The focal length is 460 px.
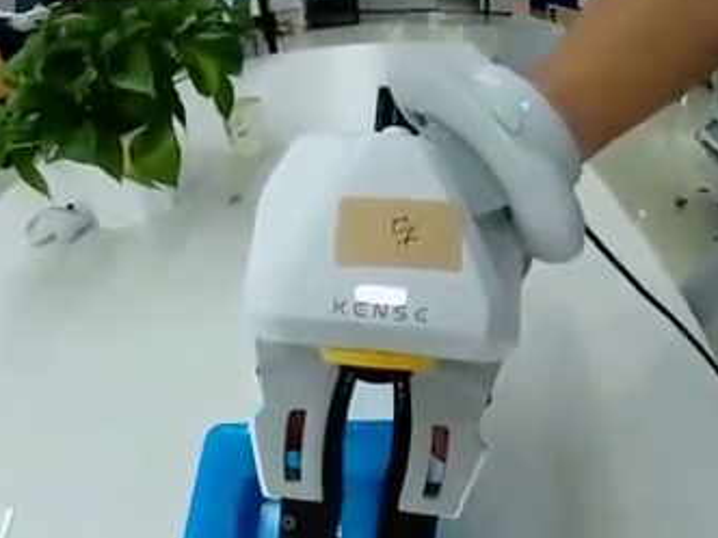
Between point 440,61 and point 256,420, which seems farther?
point 256,420

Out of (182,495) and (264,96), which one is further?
(264,96)

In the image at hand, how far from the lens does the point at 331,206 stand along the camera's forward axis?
98 mm

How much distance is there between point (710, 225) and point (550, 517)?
226.6 cm

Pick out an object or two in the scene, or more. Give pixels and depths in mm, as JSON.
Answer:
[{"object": "leafy plant", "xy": [91, 74], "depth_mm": 361}]

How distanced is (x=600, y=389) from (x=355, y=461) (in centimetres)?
18.7

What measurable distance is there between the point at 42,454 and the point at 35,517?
5.7cm

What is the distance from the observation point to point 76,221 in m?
0.557

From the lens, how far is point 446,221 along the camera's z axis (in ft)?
0.310

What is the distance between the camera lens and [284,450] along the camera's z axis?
0.154 m

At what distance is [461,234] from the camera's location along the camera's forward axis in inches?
3.71

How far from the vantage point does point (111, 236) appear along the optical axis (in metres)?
0.540

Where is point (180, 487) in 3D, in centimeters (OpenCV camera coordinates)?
(-11.8, 13.8, 25.6)

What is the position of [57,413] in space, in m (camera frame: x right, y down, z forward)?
(-0.257, 0.110, 0.312)

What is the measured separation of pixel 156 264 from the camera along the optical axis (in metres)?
0.469

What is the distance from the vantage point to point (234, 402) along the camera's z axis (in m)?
0.311

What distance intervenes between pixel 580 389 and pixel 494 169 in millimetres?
258

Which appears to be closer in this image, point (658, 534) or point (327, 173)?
point (327, 173)
